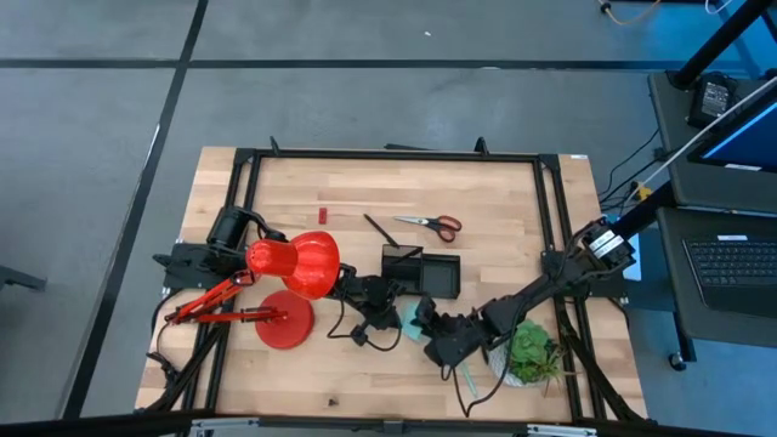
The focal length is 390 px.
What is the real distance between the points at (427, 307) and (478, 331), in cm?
12.5
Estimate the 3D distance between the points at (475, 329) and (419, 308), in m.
0.132
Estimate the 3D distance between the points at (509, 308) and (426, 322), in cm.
19.1
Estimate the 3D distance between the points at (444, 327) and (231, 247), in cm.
48.5
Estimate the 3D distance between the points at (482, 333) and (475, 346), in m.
0.030
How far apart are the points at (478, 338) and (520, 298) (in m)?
0.122
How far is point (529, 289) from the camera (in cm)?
72.5
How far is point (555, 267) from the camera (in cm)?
68.5
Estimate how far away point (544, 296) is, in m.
0.707
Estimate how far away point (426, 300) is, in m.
0.869
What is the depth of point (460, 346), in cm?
75.5
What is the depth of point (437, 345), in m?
0.845
